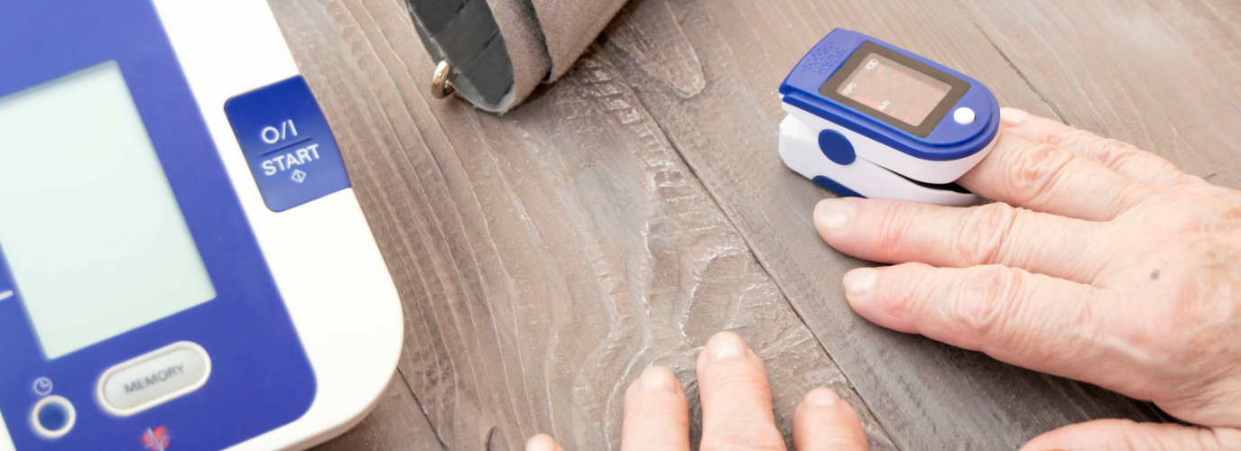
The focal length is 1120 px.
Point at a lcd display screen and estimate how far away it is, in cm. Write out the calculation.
Location: (895, 88)
Edges: (831, 75), (956, 103)
Size in pixels = sqrt((956 - 831)**2 + (103 - 75)**2) = 128 px
Physical size ~ 3.2 cm
Distance from the camera = focal length * physical size / size in pixels = 1120 * 3.2 / 128 = 28.0 cm
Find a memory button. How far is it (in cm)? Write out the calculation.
Location: (154, 378)
Edges: (99, 399), (208, 358)
Size in pixels = sqrt((208 - 99)**2 + (399 - 358)**2) = 116 px
Physical size ~ 2.5 cm
Distance from the camera = focal length * physical size / size in pixels = 1120 * 2.5 / 116 = 24.1 cm
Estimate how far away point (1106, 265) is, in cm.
26.2
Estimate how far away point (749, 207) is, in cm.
29.3
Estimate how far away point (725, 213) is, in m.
0.29
